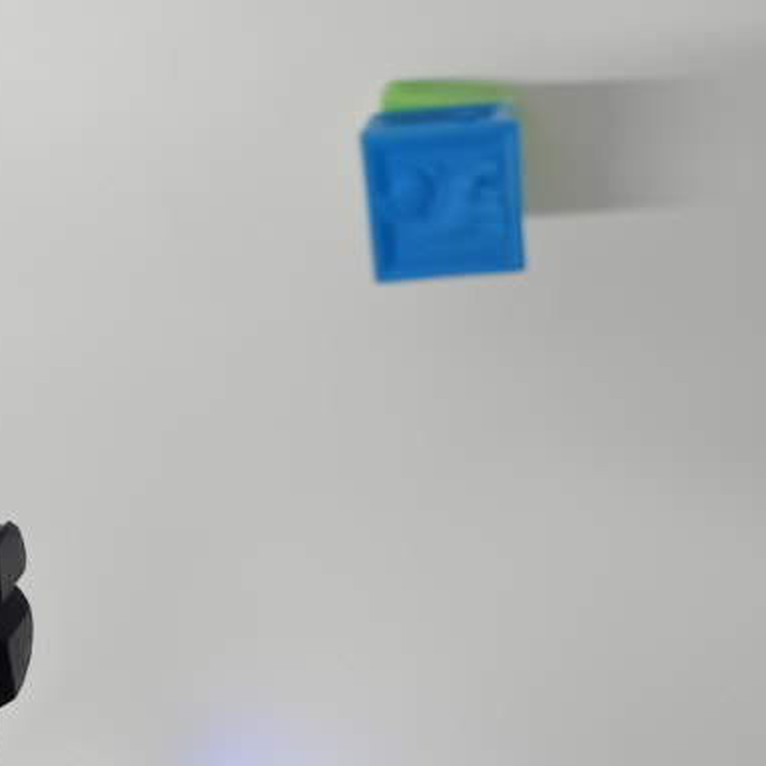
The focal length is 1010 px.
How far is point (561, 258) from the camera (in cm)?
45.6
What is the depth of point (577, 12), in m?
0.426
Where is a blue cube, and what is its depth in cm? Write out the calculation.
Pixel: (443, 166)
Edge pixels: (368, 198), (519, 185)
Size in pixels = √((519 - 368)² + (198 - 185)²) = 152 px
Physical size ≈ 5.2 cm
Depth = focal length × physical size / size in pixels = 1010 × 5.2 / 152 = 34.6 cm
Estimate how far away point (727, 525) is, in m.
0.493
